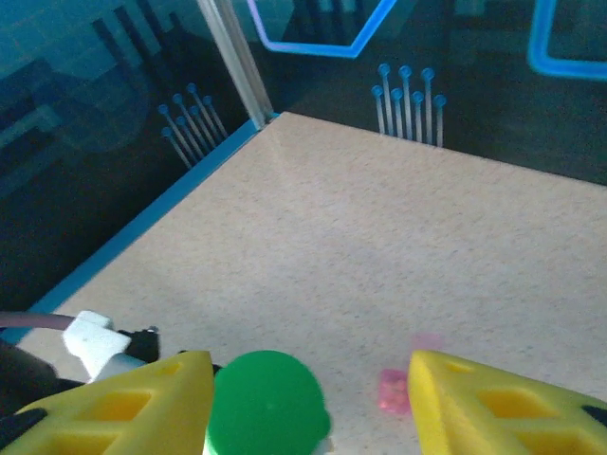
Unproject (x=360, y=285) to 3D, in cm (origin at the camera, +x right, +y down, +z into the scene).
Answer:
(7.2, 7.0, 48.0)

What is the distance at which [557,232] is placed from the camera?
449 millimetres

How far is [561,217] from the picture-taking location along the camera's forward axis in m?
0.46

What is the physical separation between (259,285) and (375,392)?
0.22 meters

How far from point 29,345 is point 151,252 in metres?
0.23

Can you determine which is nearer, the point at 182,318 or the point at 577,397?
the point at 577,397

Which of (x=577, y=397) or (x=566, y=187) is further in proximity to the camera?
(x=566, y=187)

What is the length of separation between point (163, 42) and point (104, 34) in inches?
3.99

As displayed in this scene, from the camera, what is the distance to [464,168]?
561 mm

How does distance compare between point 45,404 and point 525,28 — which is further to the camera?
point 525,28

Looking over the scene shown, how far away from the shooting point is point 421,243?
0.50 m

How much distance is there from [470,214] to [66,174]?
64.1cm

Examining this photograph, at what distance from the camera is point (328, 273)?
0.51m

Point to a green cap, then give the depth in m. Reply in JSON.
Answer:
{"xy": [267, 399], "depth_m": 0.120}

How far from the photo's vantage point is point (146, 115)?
2.247 feet

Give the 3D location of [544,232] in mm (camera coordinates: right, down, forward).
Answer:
(296, 2, 454)

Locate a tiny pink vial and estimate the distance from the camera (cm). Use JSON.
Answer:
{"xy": [394, 391], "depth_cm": 36.8}

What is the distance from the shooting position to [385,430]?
365mm

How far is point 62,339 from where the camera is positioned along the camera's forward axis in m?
0.57
